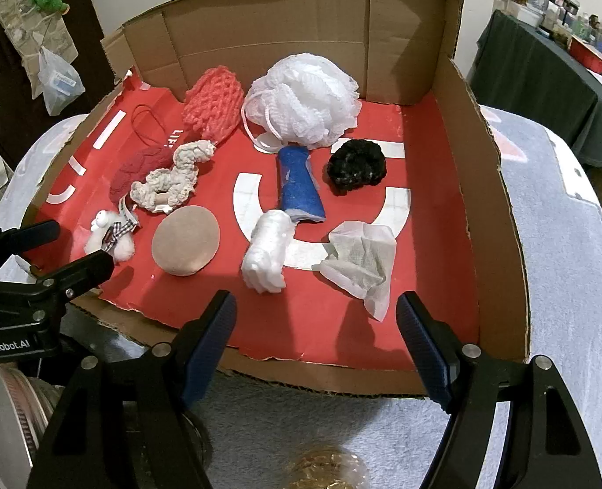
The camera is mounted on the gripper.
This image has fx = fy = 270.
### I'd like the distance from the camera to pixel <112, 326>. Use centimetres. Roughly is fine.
In camera coordinates, pixel <112, 326> has a depth of 12 centimetres.

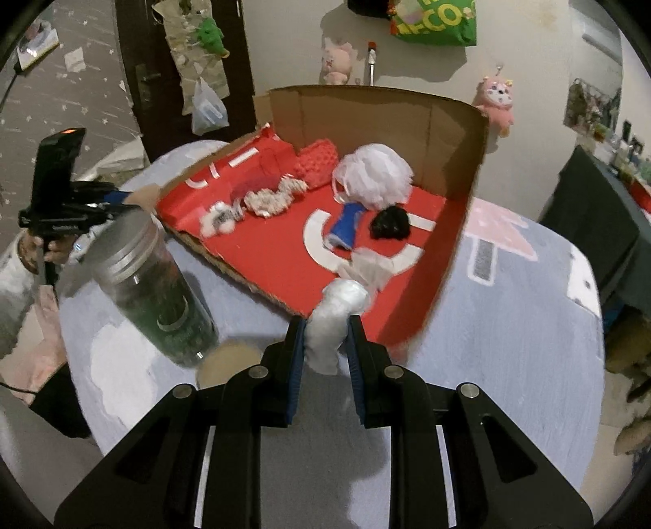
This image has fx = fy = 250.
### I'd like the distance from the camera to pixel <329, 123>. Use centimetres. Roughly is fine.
In camera coordinates, pixel <329, 123> has a depth of 35 centimetres.

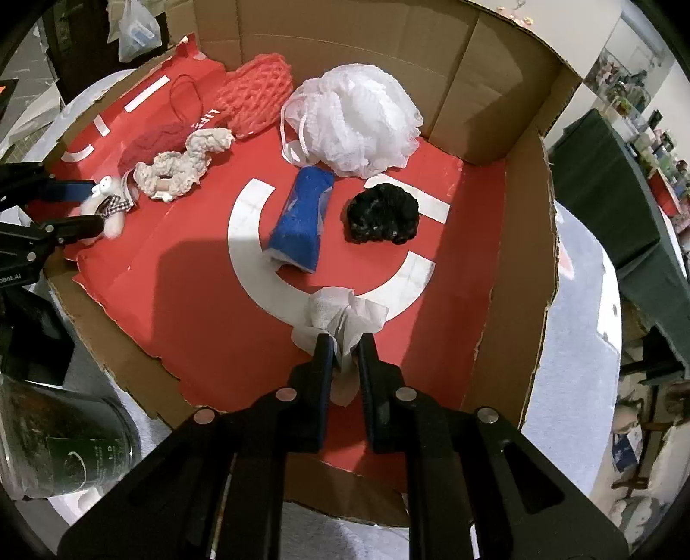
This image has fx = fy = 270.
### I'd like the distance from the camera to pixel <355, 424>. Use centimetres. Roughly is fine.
In camera coordinates, pixel <355, 424> has a depth of 12 centimetres.

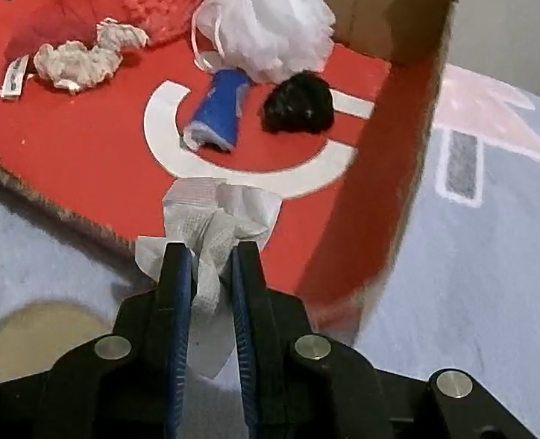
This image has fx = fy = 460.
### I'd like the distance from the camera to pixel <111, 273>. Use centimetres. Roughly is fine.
In camera coordinates, pixel <111, 273> has a depth of 21 centimetres.

